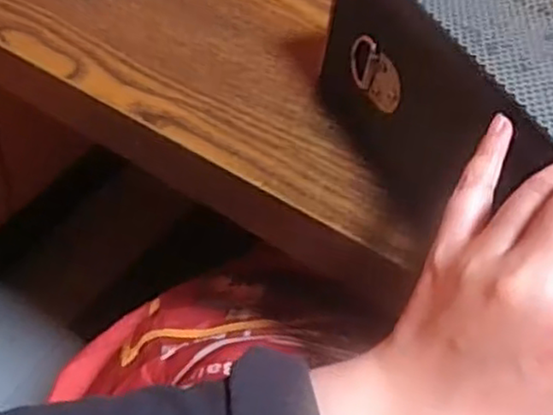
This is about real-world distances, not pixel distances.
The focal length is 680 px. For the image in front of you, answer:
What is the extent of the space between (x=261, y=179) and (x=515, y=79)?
0.136m

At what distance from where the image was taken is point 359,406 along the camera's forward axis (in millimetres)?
265

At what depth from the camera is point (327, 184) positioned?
1.237 feet

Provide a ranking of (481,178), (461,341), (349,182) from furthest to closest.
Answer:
(349,182), (481,178), (461,341)

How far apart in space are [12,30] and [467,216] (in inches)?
12.04

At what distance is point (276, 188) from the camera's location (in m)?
0.369

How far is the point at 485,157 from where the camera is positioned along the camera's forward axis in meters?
0.278

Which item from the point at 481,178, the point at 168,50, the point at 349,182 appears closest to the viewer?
the point at 481,178

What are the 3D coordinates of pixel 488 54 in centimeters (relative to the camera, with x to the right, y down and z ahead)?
(9.3, -6.9, 30.9)

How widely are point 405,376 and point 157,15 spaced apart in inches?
11.64

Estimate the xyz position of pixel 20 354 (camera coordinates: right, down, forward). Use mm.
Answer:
(-429, 244, 1113)

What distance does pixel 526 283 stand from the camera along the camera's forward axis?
23.3 centimetres

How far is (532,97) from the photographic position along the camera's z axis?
29.4cm

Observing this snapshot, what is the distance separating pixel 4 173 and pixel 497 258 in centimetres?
88.5

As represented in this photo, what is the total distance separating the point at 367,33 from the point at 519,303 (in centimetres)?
17.7

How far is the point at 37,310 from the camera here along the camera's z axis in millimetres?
1124

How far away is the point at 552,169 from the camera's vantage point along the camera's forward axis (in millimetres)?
251

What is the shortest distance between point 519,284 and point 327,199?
148 millimetres

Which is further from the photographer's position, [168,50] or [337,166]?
[168,50]

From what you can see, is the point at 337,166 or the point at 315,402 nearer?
the point at 315,402

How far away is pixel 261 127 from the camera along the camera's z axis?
1.298ft

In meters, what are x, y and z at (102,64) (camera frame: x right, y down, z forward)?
(-0.110, -0.090, 0.409)

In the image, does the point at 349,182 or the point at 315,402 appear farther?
the point at 349,182
